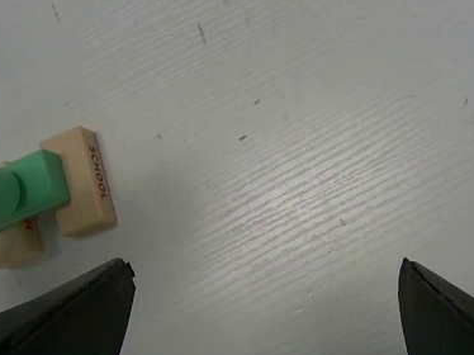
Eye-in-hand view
Which way, right or left in the image, would the tan block at [15, 245] be shoved if the brown notched block at [89, 213] were pushed straight into it?
(1) left
(2) right
1

Would nudging the brown notched block at [89, 213] a little to the left in the camera's view make the gap between the brown notched block at [89, 213] and the gripper larger or smaller?
(1) larger
(2) smaller
1

Scanning this image left to right, as in English, would you reach the tan block at [15, 245] before or after the centre?
(1) before
(2) after
1

